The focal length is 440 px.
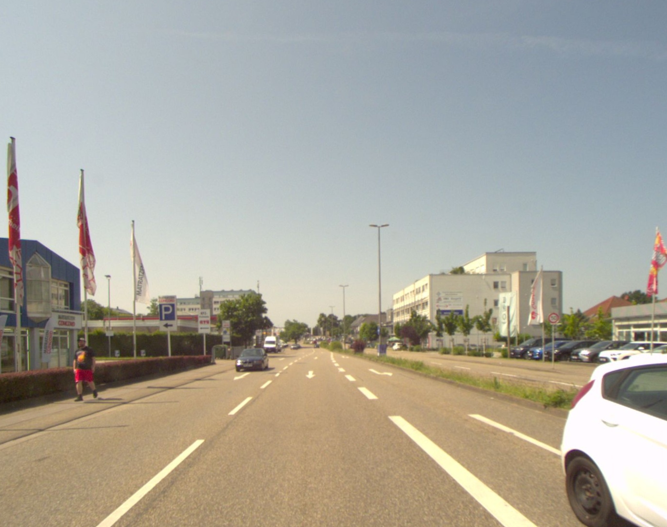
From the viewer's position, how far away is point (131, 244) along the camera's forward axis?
19779 mm

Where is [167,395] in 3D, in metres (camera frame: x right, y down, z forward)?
(-5.85, 4.57, 14.46)

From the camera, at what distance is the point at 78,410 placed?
422 inches

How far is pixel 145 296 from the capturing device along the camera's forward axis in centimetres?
1970

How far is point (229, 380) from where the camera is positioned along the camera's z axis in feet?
64.7

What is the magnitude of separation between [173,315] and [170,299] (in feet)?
3.01

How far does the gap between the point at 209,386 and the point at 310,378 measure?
4688mm

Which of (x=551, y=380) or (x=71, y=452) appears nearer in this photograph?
(x=71, y=452)

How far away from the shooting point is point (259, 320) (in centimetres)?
5462

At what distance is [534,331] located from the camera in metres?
80.7

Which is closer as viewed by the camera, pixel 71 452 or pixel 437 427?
pixel 71 452

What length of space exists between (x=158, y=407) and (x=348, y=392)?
6.03 meters

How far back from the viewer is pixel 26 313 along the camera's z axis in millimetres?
22106

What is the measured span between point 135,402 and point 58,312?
55.7ft

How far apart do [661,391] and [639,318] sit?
1570 inches

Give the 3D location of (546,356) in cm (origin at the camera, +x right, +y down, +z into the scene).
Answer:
(1544, 694, 3239)

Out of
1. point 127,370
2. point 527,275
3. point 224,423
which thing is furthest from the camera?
point 527,275

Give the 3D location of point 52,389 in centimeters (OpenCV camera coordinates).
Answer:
(-832, 369, 1203)

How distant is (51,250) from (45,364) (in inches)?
261

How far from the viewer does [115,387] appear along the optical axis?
51.1ft

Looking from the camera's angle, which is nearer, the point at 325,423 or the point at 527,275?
the point at 325,423

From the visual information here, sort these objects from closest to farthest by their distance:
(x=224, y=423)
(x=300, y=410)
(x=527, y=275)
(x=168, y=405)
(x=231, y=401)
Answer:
(x=224, y=423) < (x=300, y=410) < (x=168, y=405) < (x=231, y=401) < (x=527, y=275)

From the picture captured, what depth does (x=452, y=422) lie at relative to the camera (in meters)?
8.62
